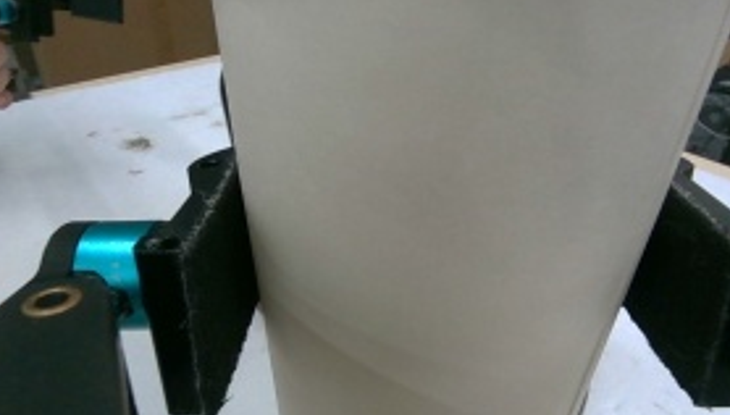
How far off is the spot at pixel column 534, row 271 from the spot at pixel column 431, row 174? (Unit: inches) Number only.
0.7
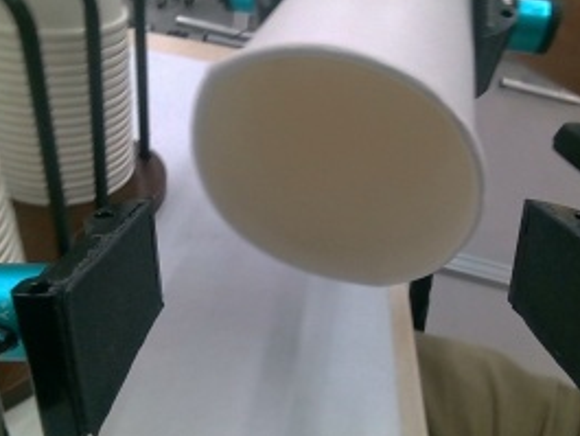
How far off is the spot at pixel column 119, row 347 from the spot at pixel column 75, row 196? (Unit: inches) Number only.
7.2
